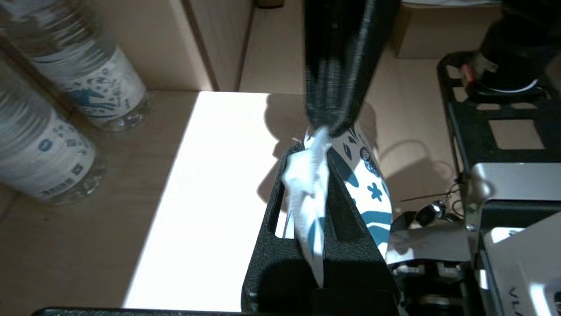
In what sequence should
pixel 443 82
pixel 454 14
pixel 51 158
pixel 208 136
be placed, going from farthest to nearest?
pixel 454 14, pixel 443 82, pixel 208 136, pixel 51 158

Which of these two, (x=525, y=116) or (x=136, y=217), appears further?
(x=525, y=116)

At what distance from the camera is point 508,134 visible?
1.113ft

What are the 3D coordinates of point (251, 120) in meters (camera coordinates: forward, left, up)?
(0.272, 0.028, 0.037)

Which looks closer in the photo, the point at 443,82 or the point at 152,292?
the point at 152,292

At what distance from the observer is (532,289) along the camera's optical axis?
0.231 meters

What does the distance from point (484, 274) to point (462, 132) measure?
16.3 centimetres

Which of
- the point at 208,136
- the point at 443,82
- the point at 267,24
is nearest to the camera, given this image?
the point at 208,136

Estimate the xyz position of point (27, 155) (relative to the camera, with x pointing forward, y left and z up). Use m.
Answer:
(0.180, 0.162, 0.002)

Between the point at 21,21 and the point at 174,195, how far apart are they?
150 mm

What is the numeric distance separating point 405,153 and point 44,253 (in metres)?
1.074

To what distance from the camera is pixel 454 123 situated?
1.169 ft

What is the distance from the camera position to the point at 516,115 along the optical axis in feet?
1.148

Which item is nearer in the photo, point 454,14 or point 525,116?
point 525,116

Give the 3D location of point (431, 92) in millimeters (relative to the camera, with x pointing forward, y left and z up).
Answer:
(1181, -631, 280)

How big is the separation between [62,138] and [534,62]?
0.474 meters

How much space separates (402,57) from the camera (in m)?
1.263

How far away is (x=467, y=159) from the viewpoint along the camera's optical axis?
0.326 m

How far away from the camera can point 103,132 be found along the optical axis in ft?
0.857

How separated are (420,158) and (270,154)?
3.135 ft

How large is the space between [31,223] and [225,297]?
16.7 centimetres

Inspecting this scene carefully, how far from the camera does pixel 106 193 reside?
231mm

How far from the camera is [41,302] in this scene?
0.635ft
